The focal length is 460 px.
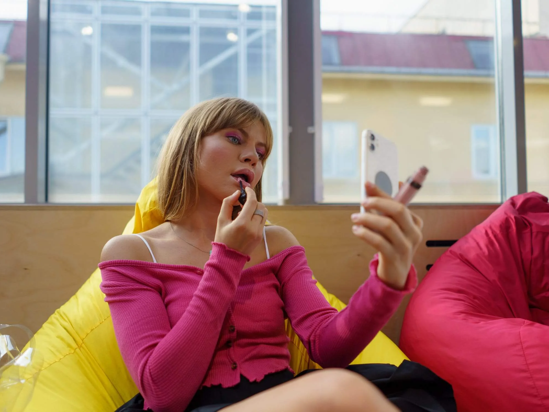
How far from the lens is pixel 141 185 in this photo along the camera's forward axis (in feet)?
6.27

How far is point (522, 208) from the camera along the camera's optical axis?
1.63m

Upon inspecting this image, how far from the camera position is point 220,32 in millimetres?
1980

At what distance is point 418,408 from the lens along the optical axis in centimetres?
78

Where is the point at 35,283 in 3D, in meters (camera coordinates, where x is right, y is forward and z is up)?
(-0.78, 1.52, -0.26)

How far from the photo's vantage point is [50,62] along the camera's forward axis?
6.11ft

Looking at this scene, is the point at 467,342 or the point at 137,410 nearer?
the point at 137,410

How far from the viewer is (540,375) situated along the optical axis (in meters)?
1.07

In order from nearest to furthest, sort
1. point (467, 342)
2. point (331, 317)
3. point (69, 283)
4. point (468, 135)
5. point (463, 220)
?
1. point (331, 317)
2. point (467, 342)
3. point (69, 283)
4. point (463, 220)
5. point (468, 135)

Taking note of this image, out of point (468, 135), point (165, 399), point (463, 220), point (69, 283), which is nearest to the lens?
point (165, 399)

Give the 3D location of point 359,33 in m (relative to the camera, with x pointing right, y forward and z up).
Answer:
(0.39, 2.09, 0.78)

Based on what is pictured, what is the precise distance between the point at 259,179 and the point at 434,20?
153cm

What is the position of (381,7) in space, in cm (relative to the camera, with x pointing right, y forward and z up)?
(49, 211, 91)

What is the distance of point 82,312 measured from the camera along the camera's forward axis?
1.25m

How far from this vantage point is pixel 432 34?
2175 mm

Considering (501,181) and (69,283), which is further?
(501,181)

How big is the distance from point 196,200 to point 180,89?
3.11 feet

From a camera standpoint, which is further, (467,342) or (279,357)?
(467,342)

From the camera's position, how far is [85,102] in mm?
1875

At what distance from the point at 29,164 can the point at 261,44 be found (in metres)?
1.05

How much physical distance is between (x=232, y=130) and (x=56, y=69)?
3.85 feet

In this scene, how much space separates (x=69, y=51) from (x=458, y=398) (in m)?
1.85

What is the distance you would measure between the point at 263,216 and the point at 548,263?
107 centimetres
